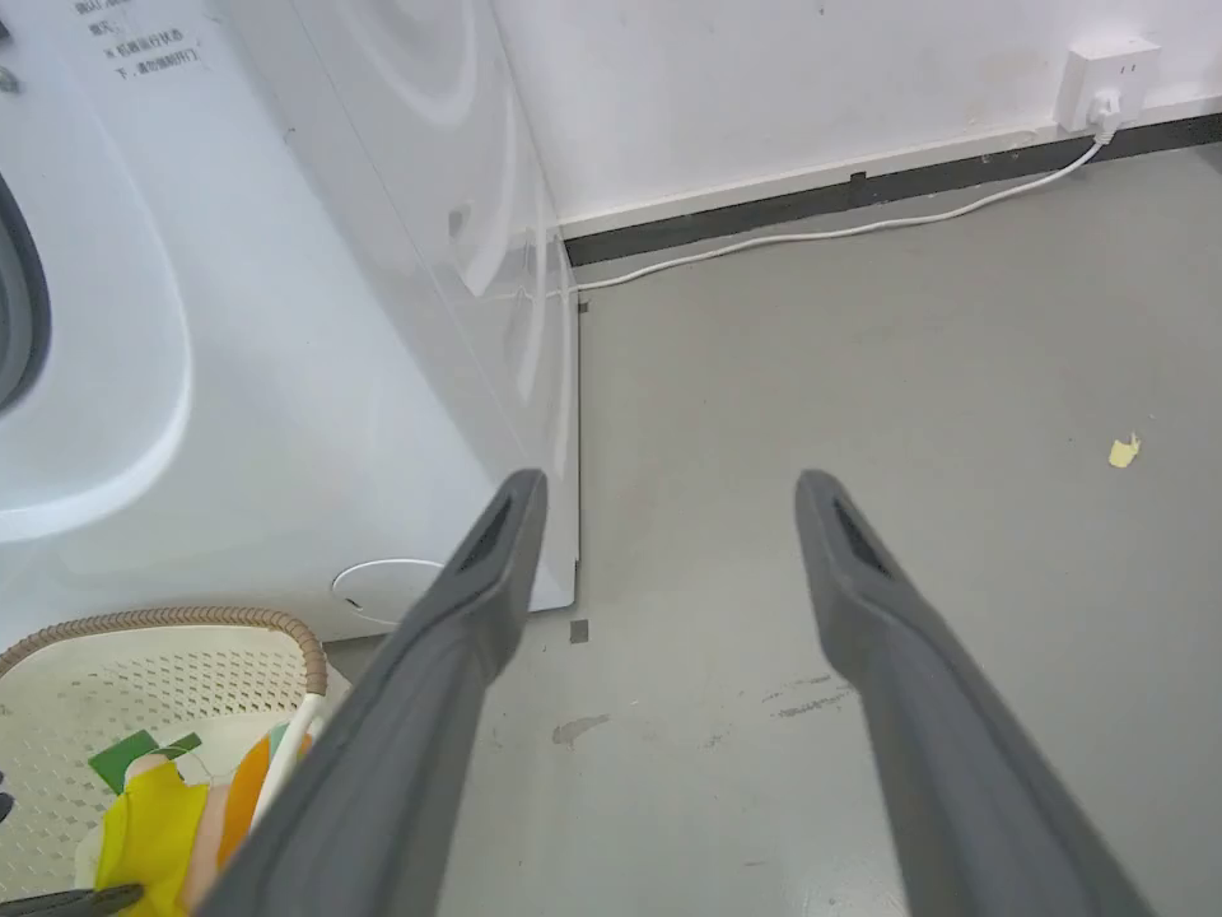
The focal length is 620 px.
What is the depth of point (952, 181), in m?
0.800
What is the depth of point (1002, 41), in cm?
70.4
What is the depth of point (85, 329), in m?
0.309
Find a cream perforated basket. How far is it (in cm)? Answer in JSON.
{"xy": [219, 673], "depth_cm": 48.2}
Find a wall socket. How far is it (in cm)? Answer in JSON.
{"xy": [1108, 65], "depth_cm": 72.4}
